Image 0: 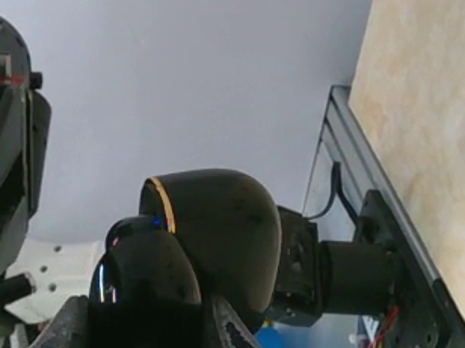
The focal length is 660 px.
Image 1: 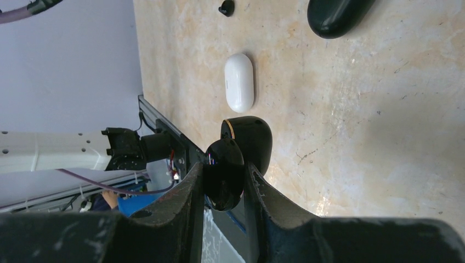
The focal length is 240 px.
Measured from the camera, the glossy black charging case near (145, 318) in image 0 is 0.120 m away.
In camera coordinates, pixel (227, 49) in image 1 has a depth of 0.306 m.
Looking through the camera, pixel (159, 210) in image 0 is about 0.140 m away.
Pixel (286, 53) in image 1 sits 0.224 m from the camera.
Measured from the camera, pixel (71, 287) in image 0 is 0.524 m away.
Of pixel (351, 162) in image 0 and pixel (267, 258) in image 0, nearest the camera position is pixel (267, 258) in image 0.
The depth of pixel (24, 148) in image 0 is 0.218 m.
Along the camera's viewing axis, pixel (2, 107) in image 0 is 0.199 m out.
